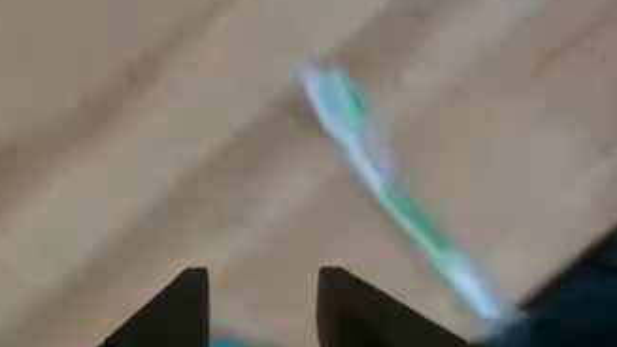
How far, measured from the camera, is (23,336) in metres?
0.23

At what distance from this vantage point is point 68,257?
229mm

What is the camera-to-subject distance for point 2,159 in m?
0.20

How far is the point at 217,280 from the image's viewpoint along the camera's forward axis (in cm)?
26.2

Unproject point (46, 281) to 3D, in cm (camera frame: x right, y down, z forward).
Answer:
(-10.4, 4.3, 22.9)

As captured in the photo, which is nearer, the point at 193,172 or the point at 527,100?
the point at 193,172

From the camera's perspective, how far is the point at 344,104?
0.25 metres

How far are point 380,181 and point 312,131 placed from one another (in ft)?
0.13

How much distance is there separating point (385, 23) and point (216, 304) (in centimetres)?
13.7

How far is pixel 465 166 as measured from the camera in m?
0.29

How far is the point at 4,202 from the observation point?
0.21m

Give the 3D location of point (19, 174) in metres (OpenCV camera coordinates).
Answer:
(-0.105, 0.000, 0.209)

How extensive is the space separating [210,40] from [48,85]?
0.06 metres

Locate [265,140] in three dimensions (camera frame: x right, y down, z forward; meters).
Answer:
(-0.018, -0.013, 0.245)

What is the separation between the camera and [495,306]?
334 mm

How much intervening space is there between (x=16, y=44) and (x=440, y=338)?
17.2 cm

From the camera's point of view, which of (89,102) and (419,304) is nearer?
(89,102)

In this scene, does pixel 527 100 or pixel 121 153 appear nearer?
pixel 121 153

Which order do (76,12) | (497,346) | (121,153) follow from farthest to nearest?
(497,346) → (121,153) → (76,12)

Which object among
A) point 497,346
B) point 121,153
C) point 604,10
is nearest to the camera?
point 121,153

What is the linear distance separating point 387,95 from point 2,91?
150 mm

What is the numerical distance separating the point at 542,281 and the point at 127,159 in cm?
23.5

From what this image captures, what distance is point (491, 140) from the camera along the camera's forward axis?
29.3 cm
